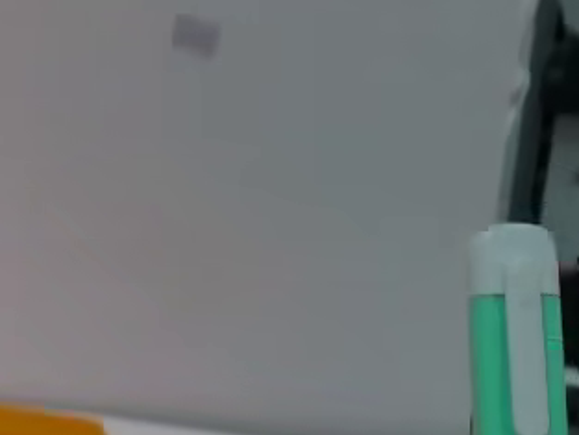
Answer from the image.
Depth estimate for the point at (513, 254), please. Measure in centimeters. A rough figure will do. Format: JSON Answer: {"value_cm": 20}
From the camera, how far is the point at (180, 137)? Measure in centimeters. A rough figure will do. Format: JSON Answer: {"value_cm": 75}
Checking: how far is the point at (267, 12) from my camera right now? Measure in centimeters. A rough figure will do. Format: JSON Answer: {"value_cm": 72}
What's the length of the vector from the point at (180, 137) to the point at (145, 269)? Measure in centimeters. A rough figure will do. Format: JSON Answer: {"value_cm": 9}
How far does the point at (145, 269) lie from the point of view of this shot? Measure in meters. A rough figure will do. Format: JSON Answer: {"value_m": 0.77}
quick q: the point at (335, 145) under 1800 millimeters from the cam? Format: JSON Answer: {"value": true}
